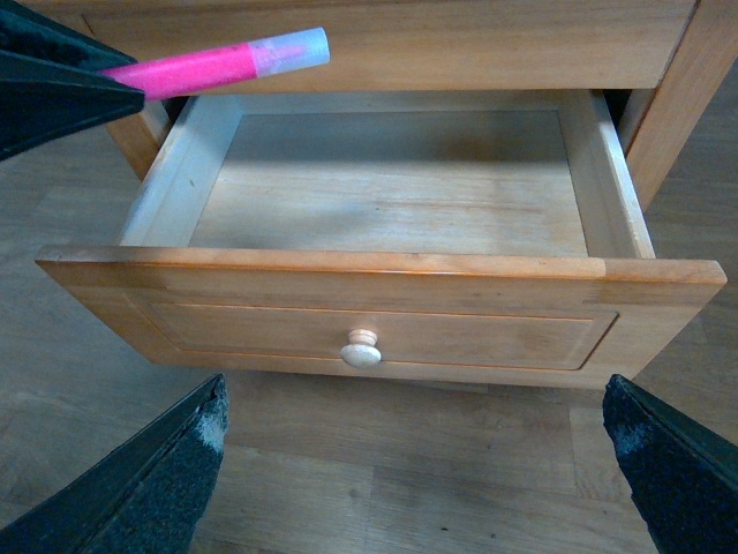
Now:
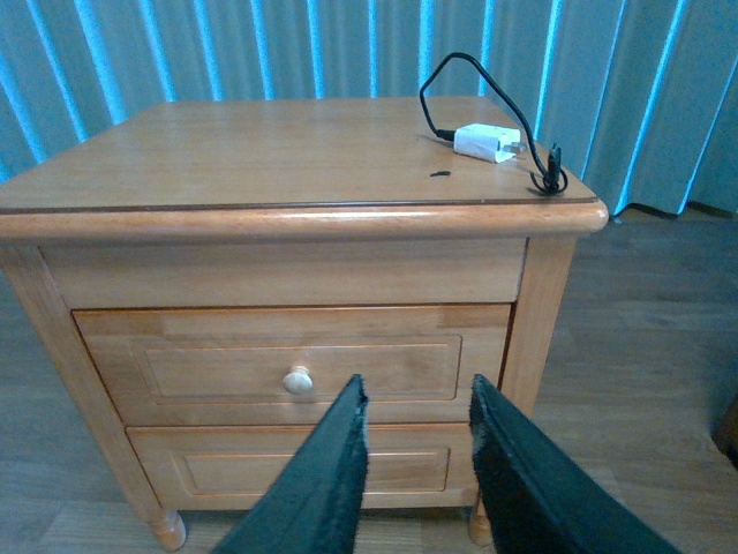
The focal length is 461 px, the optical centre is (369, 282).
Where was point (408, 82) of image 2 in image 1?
out of view
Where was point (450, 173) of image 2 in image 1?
out of view
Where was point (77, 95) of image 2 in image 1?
out of view
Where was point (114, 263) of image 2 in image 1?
[171, 37]
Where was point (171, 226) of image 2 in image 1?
out of view
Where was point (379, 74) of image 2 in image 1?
out of view
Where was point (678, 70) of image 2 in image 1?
out of view
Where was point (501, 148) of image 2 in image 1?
out of view
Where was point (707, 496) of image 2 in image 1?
out of view
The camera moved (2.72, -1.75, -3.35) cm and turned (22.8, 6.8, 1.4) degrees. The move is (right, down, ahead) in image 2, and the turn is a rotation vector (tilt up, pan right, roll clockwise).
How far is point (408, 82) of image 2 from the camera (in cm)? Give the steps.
Match in image 1: out of view, so can't triangulate
Depth ≈ 129.2 cm
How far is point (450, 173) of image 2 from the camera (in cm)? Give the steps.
Match in image 1: out of view, so can't triangulate
Depth ≈ 37.6 cm
